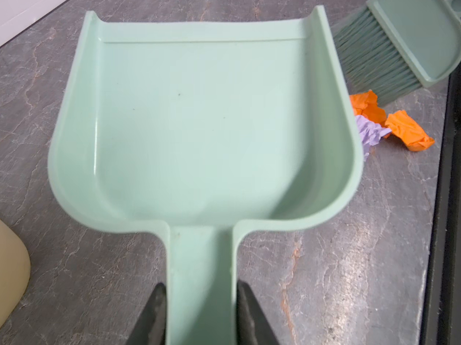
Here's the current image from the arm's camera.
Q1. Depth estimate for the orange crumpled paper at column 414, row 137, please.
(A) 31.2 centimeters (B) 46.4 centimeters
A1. (A)

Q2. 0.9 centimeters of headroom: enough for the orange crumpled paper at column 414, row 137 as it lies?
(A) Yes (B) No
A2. (B)

